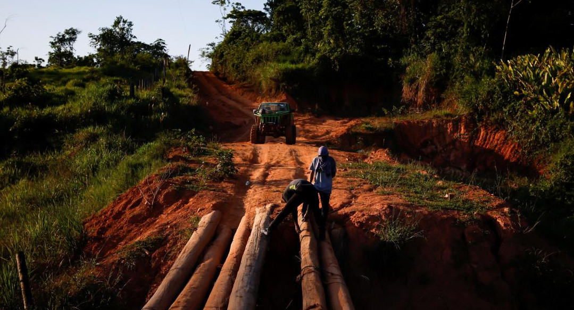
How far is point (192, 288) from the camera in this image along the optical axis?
559 cm

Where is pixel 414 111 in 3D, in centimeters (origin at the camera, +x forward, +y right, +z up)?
(2111, 632, 214)

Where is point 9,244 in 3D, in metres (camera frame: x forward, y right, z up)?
(7.49, -4.90, -1.58)

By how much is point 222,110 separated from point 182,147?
10.2m

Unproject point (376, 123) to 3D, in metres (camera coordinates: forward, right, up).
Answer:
(18.17, 3.82, 1.34)

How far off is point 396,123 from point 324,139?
3563mm

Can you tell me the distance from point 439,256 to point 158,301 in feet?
15.3

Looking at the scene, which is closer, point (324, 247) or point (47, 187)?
point (324, 247)

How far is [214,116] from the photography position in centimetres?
2114

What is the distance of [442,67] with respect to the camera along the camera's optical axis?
2088cm

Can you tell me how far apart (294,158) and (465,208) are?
5.52 m

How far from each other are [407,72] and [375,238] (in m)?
17.3

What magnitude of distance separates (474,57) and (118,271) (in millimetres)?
18595

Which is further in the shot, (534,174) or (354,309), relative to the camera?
(534,174)

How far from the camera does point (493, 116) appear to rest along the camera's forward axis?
17656mm

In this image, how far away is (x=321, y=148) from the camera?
738 cm

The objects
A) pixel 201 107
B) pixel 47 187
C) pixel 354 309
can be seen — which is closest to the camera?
pixel 354 309

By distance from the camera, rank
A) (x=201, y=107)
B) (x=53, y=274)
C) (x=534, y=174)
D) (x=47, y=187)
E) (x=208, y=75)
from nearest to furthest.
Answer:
1. (x=53, y=274)
2. (x=47, y=187)
3. (x=534, y=174)
4. (x=201, y=107)
5. (x=208, y=75)

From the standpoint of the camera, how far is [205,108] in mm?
21203

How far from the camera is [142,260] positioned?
6.74 m

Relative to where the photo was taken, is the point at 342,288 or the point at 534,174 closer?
the point at 342,288

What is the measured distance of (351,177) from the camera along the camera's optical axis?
1034 centimetres

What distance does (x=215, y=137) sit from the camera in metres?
16.7
